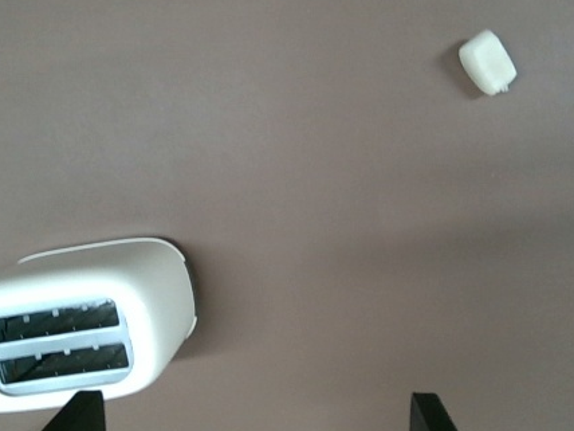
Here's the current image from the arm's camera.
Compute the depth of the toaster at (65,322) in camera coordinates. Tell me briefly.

Close to 51.5 cm.

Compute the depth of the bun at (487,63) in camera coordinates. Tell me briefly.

Close to 56.2 cm.

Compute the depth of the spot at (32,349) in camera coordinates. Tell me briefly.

Close to 50.2 cm.

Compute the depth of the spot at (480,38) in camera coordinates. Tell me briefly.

Close to 56.3 cm.

